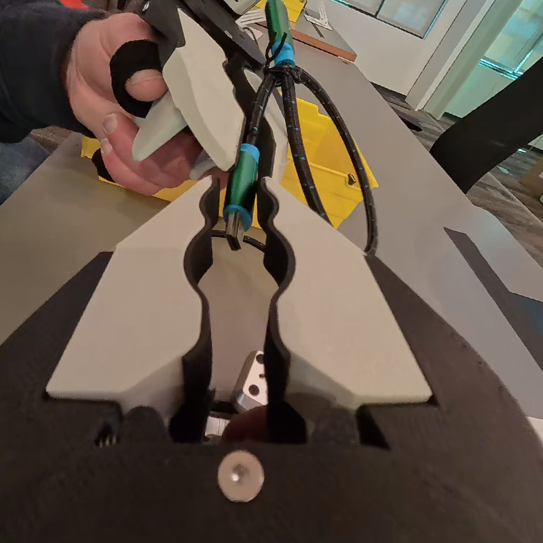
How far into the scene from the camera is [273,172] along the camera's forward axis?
0.153m

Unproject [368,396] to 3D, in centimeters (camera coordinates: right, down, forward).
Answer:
(1.6, 2.0, 6.9)

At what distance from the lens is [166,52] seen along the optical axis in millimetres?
143

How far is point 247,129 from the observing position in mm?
149

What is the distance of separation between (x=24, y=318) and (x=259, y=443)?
255 millimetres

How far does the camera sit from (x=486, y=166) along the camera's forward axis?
107.1 centimetres

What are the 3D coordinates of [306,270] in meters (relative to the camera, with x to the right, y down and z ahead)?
(0.007, -0.001, 0.092)

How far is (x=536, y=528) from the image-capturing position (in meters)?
0.057

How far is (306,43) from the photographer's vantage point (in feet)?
5.279

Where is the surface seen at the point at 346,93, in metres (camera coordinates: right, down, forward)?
(0.230, -0.580, 1.155)

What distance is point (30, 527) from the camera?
47 millimetres

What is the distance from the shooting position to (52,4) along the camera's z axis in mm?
240

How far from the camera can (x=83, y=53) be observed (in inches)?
8.23
